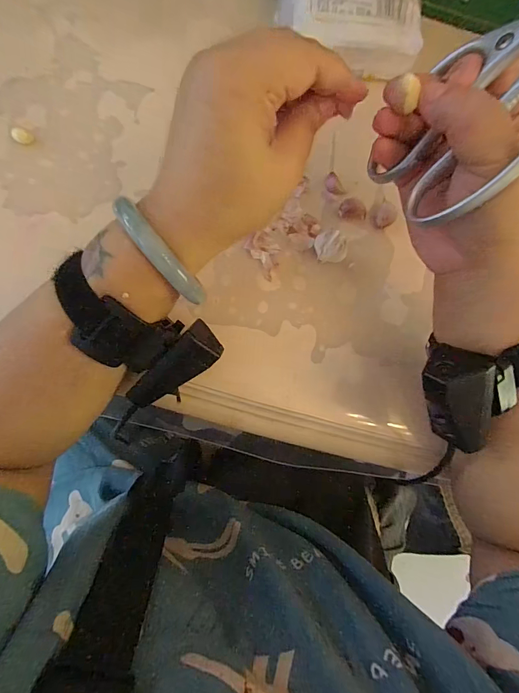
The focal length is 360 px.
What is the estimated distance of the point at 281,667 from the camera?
0.237 meters

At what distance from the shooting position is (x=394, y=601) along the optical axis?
268 millimetres

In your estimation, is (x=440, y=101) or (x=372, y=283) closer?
(x=440, y=101)

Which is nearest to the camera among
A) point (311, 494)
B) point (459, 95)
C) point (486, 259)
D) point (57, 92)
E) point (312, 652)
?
point (459, 95)

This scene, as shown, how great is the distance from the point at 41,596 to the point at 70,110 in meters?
0.370

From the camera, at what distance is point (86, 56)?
32.1cm

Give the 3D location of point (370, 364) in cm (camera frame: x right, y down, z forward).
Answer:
(9.2, 1.5, 30.1)

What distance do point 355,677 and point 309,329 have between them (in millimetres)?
232

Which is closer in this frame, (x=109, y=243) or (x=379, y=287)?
(x=109, y=243)

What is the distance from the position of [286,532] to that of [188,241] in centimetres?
31.0

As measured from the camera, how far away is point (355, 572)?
12.01 inches

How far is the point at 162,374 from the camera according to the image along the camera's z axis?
0.241 m

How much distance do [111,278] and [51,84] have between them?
0.818 feet

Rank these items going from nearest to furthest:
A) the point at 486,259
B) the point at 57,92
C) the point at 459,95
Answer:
the point at 459,95
the point at 486,259
the point at 57,92

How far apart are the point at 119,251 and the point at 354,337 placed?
0.196 meters

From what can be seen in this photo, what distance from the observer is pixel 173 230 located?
18.7 cm

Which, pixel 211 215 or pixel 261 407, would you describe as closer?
pixel 211 215

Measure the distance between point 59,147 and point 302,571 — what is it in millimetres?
418

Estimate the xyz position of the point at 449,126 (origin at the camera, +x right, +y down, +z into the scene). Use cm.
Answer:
(9.4, -10.9, 17.9)

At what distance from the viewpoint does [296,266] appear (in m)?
0.307

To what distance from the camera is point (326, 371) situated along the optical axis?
298 mm

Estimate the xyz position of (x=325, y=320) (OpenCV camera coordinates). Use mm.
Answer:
(55, -22, 304)

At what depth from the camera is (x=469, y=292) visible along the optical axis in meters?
0.217
